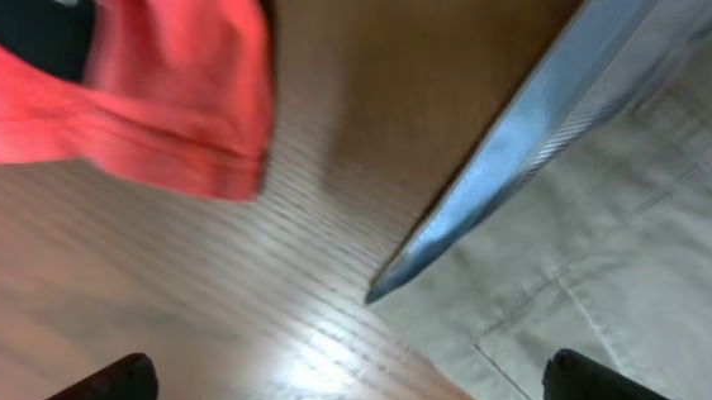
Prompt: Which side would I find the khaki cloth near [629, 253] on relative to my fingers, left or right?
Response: right

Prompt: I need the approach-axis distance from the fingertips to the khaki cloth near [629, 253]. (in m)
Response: roughly 0.069 m

